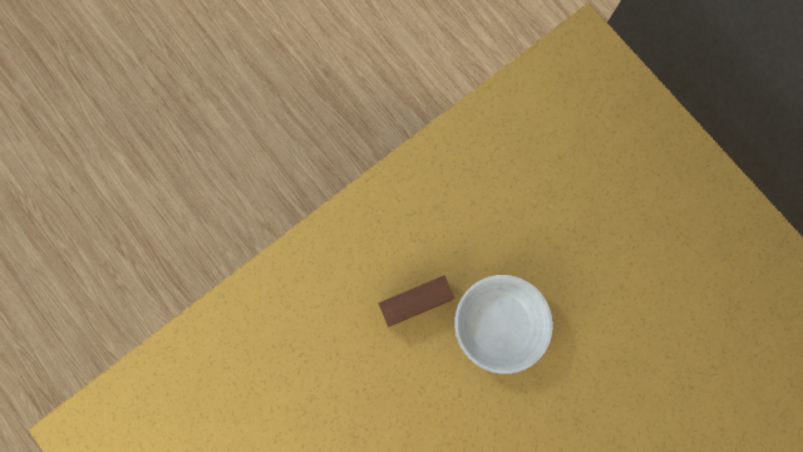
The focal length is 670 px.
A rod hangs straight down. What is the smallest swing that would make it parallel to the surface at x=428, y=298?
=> 90°
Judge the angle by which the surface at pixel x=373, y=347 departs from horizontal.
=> 0°
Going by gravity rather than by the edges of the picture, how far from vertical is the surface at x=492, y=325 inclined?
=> 90°
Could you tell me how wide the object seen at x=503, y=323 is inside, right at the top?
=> 9.5 cm
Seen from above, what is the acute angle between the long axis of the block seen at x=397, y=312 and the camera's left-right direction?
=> 23°
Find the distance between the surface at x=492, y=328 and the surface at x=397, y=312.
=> 10.7 cm
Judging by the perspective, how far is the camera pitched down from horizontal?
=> 80°
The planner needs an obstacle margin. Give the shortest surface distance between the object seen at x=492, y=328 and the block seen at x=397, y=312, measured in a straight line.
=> 0.6 cm
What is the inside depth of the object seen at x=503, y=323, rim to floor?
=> 2.8 cm
